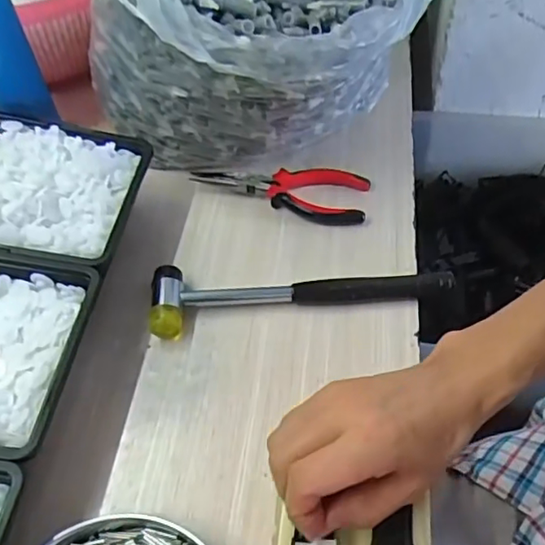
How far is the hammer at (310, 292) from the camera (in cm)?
45.0
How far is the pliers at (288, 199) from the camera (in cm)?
51.6
